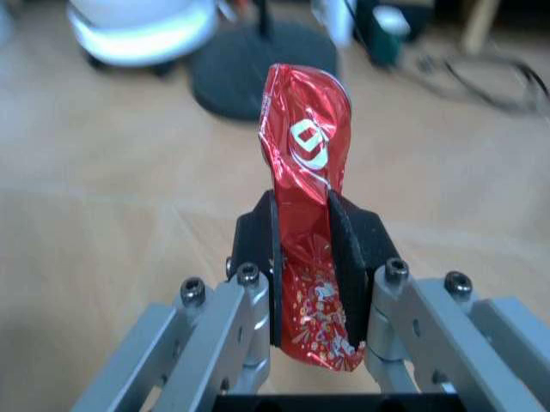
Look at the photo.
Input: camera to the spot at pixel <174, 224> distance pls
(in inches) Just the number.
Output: 20.2
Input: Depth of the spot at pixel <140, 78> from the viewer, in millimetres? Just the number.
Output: 810
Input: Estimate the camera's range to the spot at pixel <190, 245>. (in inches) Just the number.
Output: 19.2
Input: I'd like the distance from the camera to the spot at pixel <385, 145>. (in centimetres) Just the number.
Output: 61.3
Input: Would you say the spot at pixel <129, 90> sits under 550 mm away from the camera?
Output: no
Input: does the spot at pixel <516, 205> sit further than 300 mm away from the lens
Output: yes
